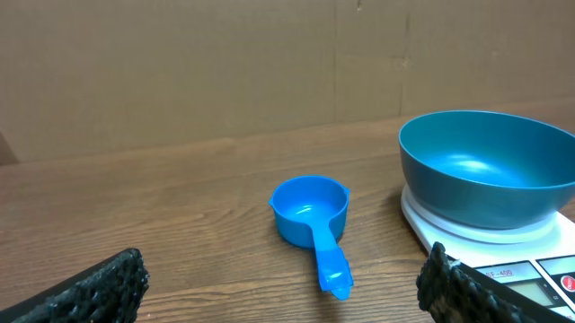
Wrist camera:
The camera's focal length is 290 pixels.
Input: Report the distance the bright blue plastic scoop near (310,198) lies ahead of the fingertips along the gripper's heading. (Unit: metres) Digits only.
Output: 0.241
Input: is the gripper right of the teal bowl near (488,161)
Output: No
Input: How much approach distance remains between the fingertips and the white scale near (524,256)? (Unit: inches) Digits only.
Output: 5.1
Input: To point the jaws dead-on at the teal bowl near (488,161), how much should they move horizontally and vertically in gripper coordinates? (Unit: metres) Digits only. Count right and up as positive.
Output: (0.246, -0.084)
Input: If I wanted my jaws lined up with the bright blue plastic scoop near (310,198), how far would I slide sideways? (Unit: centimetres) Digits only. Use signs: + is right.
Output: 2.8
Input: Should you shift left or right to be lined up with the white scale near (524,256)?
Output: right
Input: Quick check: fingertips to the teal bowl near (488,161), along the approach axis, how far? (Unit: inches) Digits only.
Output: 9.9
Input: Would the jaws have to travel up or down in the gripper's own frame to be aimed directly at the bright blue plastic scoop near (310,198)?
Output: down
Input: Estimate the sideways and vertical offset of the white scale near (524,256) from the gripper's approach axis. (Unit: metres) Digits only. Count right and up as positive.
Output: (0.217, -0.122)
